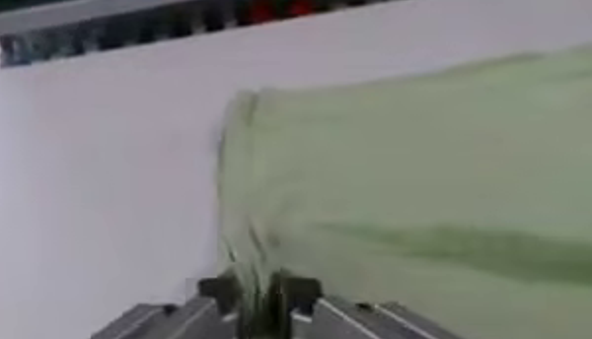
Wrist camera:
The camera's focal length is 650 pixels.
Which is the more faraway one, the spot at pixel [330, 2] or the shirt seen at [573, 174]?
the spot at pixel [330, 2]
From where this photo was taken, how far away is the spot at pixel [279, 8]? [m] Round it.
1.31 m
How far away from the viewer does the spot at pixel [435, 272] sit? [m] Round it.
0.35 m
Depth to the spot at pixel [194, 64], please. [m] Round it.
0.62 m
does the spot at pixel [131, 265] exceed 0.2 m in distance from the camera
yes
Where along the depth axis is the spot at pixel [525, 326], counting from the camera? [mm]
320 mm
